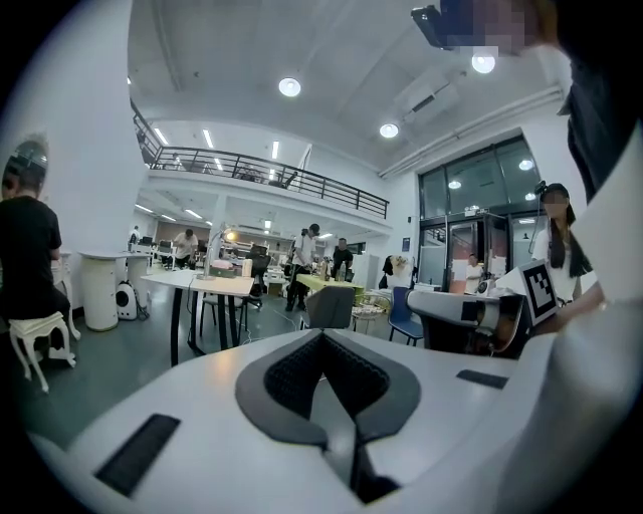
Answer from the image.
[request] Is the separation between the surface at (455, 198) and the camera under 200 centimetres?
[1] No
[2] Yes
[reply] [1] No
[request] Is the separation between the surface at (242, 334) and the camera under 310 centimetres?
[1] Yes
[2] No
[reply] [1] Yes
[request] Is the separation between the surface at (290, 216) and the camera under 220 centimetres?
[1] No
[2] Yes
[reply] [1] No
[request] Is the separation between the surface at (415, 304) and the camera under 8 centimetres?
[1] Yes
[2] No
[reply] [2] No
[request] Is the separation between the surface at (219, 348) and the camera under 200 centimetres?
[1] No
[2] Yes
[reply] [2] Yes
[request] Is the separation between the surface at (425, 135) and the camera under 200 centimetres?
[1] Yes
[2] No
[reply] [2] No
